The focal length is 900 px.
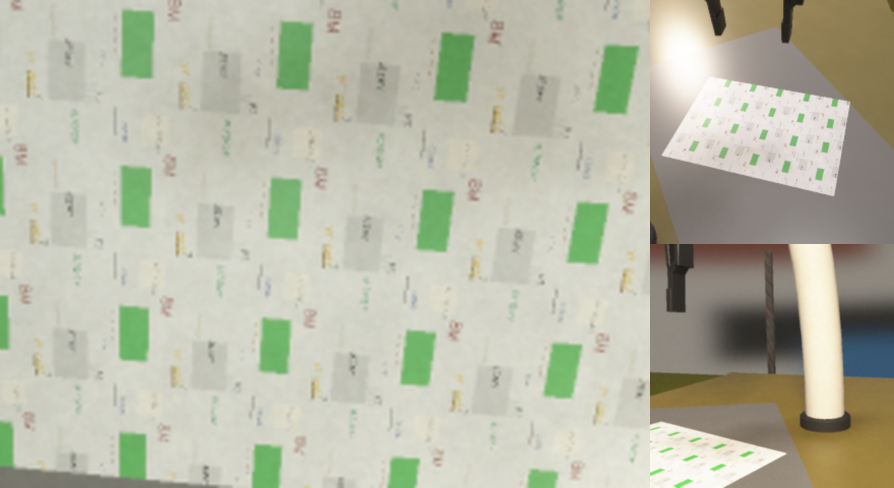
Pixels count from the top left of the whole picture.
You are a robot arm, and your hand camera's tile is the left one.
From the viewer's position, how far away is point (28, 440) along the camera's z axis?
0.366 m

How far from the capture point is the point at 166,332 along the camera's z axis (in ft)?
1.148

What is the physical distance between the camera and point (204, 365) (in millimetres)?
354

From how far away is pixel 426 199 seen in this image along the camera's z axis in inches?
13.05

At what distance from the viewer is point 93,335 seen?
0.351 meters

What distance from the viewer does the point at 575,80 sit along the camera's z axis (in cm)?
31.7

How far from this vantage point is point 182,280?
343 millimetres
